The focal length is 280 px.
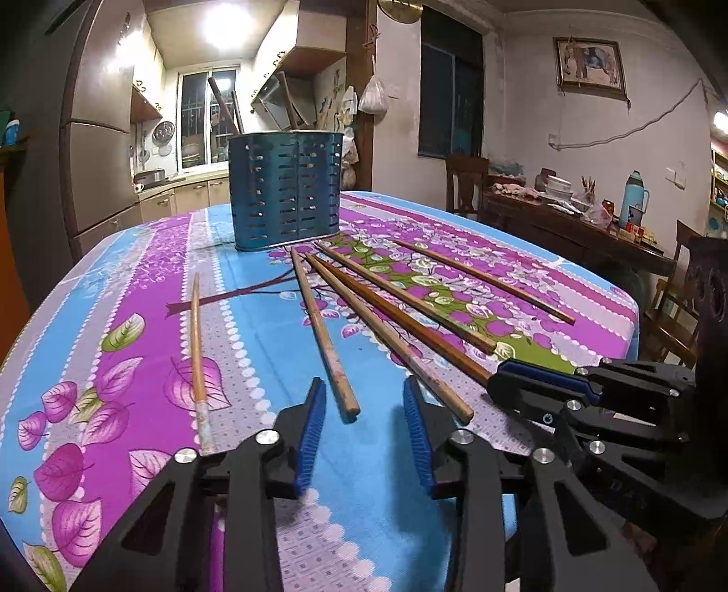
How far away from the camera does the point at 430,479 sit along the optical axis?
65mm

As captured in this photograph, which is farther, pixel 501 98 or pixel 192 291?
pixel 501 98

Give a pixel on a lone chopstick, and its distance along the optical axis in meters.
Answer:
[198,346], 0.156 meters

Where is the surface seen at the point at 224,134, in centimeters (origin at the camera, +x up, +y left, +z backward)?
(219.8, 173.3, -268.4)

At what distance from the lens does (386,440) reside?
0.11 meters

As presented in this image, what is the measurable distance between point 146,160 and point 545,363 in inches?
147.42

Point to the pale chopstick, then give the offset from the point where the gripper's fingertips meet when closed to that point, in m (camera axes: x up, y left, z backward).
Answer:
(319, 324), offset (0.026, 0.028, -0.049)

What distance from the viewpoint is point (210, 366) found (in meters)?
0.14

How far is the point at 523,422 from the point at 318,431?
10.1 cm

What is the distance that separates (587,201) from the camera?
1346 millimetres

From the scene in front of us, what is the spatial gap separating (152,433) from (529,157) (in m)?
2.56

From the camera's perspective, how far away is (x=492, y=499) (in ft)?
0.16

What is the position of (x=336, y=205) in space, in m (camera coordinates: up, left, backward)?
(0.138, 0.034, -0.353)

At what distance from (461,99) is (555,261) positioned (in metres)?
2.11

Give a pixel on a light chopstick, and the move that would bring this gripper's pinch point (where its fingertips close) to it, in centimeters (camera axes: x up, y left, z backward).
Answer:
[391, 337], offset (1.8, -1.8, -3.9)

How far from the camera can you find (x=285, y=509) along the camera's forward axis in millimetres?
82

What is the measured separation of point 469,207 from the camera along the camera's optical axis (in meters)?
1.95

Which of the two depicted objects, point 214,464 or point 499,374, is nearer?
point 214,464

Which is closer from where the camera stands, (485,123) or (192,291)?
(192,291)

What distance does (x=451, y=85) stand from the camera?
1.54m
